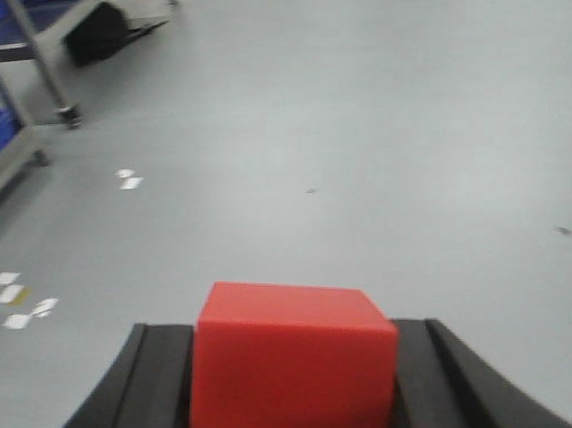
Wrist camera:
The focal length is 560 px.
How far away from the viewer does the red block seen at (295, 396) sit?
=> about 3.9 inches
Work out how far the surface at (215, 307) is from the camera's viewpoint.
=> about 4.1 inches
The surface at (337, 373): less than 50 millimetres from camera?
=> no
